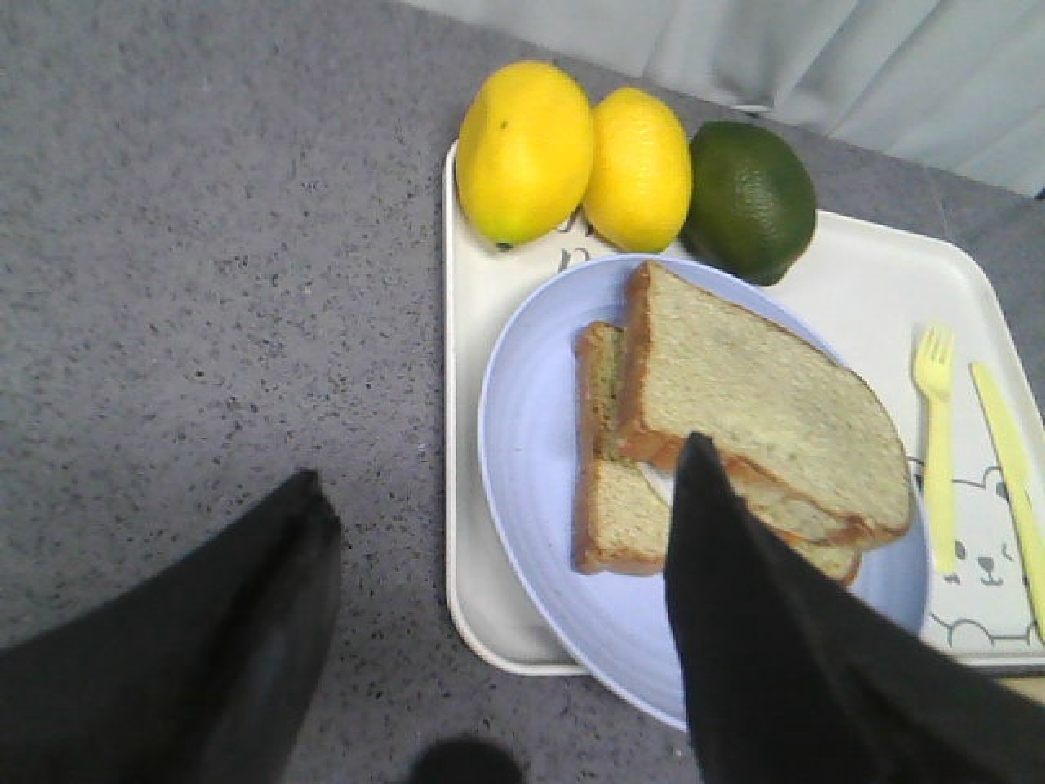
Toward the bread, the lime must move in the image in this vertical direction: down.
For it to be horizontally centred in the picture, the bread would have to travel to the left.
The direction the lime must move sideways to be horizontally centred in the image is left.
